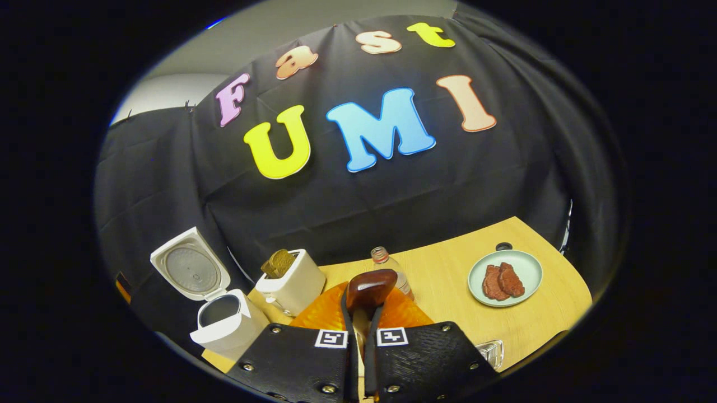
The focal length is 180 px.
How far is the wooden spoon at [368, 288] from where the picture was taken? Reply in plain English.
Around 8.7 cm.
Distance between the point at [294, 240] and the white toaster at [291, 285] please
Reply in plain English.
Best guess: 38.4 cm.
the white toaster at [291, 285] further than 53 cm from cam
nope
Distance from the wooden spoon at [368, 288] to the wooden table at [448, 280]? Reply in plain English.
It comes to 42.7 cm.
